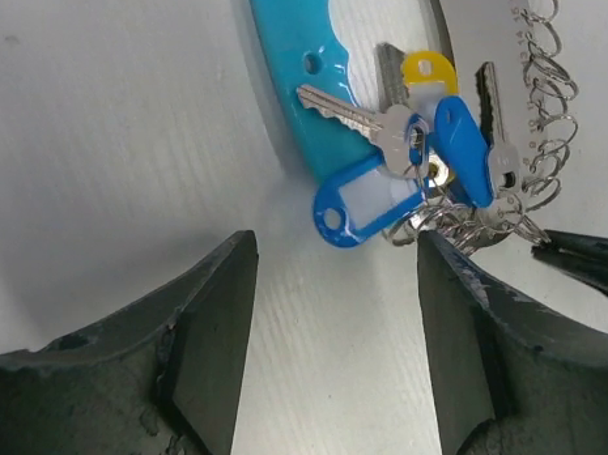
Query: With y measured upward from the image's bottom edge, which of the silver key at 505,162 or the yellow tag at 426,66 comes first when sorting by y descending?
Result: the yellow tag
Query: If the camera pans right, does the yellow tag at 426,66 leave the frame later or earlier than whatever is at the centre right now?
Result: later
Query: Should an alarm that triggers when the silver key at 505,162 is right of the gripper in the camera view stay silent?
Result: no
